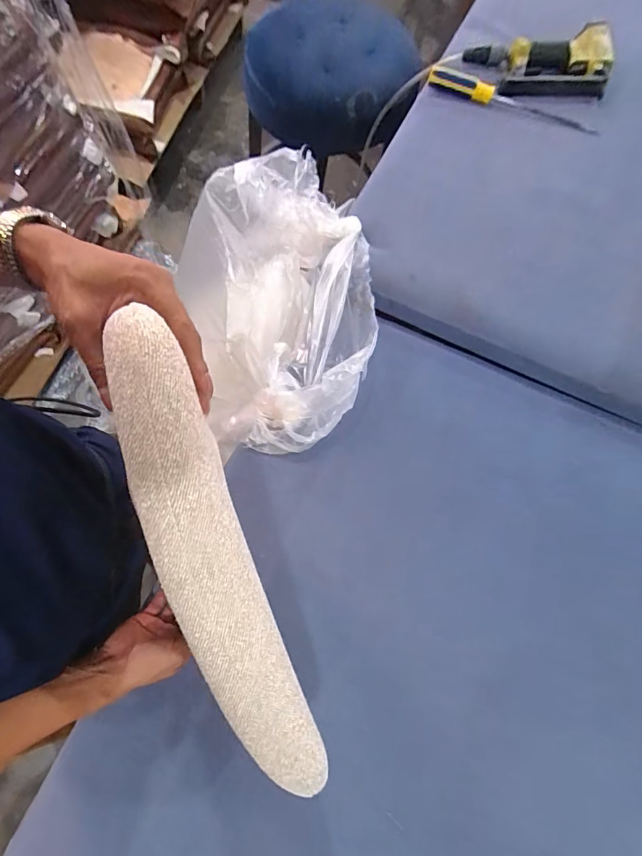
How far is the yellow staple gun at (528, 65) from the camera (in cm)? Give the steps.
Opposite edges: (461, 63), (611, 33)
Real size ≈ 26.8 cm
Size in the image = √((611 − 461)² + (63 − 33)²) = 153 px
Focal length ≈ 430 px
Depth = focal length × real size / size in the image = 430 × 26.8 / 153 = 75.3 cm
